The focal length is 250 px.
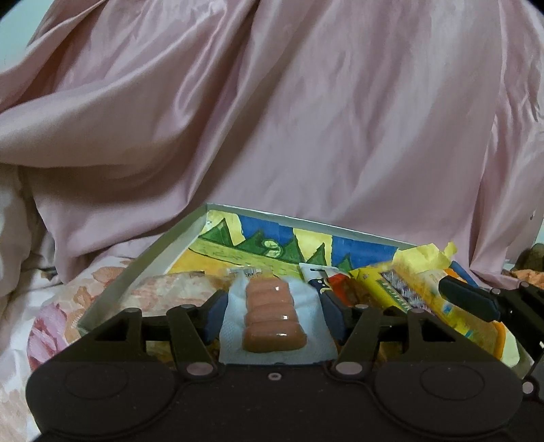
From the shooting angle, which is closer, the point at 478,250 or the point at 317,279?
the point at 317,279

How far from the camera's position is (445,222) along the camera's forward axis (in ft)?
1.458

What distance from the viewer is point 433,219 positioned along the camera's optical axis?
0.436m

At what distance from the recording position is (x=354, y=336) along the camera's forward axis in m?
0.075

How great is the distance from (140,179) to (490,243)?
0.682m

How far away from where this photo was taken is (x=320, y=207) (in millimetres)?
399

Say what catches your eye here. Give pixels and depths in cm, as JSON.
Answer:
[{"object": "box", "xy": [177, 245], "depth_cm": 25.5}, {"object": "sausage pack", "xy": [274, 316], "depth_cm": 12.8}]

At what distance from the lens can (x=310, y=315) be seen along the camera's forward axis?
136 millimetres

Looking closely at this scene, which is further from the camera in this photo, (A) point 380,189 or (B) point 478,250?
(B) point 478,250

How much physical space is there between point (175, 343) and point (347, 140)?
36.8 centimetres

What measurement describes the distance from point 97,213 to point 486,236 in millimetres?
707

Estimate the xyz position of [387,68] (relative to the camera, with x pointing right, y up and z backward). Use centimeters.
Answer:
(17.3, 25.8, -30.3)

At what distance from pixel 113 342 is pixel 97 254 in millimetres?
233

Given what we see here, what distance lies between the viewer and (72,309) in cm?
15.3

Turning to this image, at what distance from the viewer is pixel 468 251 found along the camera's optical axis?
46.6 cm

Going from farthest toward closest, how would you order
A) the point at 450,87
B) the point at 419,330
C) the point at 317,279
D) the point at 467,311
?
the point at 450,87 → the point at 317,279 → the point at 467,311 → the point at 419,330

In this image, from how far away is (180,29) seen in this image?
0.212 meters

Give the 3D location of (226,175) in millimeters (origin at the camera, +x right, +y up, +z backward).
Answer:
(-74, 89, -374)
